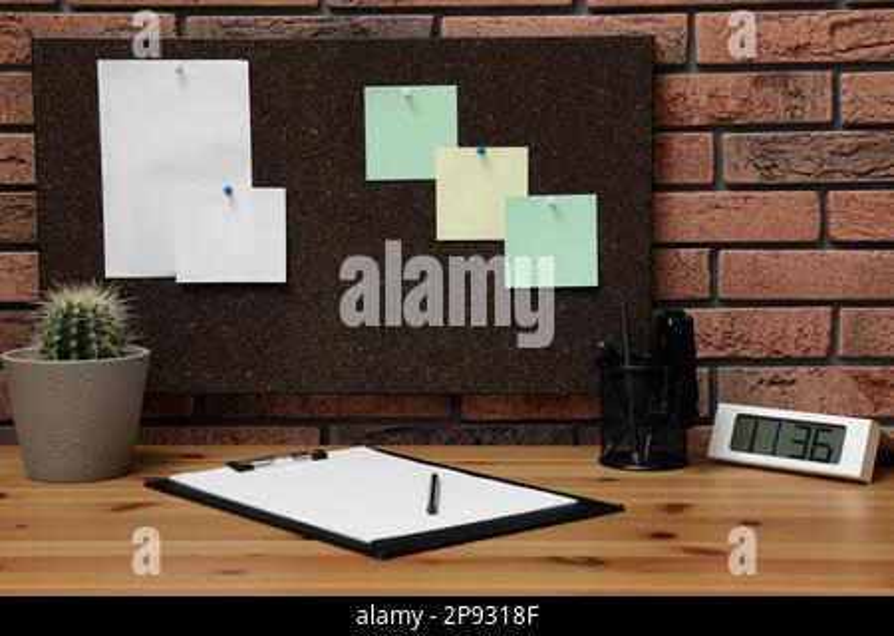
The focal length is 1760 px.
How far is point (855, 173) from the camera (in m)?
1.502
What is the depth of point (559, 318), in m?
1.505
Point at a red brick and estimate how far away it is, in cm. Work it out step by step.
Pixel: (310, 26)
Edge pixels: (187, 26), (434, 24)
Apparent span = √((434 - 187)² + (26 - 24)²) = 247 px
Physical span ≈ 21.1 cm
Depth = focal length × physical span / apparent span = 1760 × 21.1 / 247 = 150.3 cm
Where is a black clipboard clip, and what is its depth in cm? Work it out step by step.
Pixel: (275, 460)
Edge pixels: (227, 466), (326, 454)
Apparent span = √((326 - 227)² + (466 - 454)²) = 100 px
Physical span ≈ 7.9 cm
Depth = focal length × physical span / apparent span = 1760 × 7.9 / 100 = 139.0 cm
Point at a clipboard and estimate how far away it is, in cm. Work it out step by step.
Pixel: (404, 539)
Edge pixels: (146, 483), (618, 511)
Apparent span = √((618 - 146)² + (511 - 483)²) = 473 px
Physical span ≈ 33.3 cm
Depth = focal length × physical span / apparent span = 1760 × 33.3 / 473 = 123.9 cm
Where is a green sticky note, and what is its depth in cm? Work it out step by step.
Pixel: (408, 130)
Edge pixels: (372, 179), (440, 86)
Apparent span = √((440 - 372)² + (179 - 86)²) = 115 px
Physical span ≈ 9.8 cm
Depth = focal length × physical span / apparent span = 1760 × 9.8 / 115 = 150.0 cm
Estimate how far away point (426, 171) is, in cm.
149.9
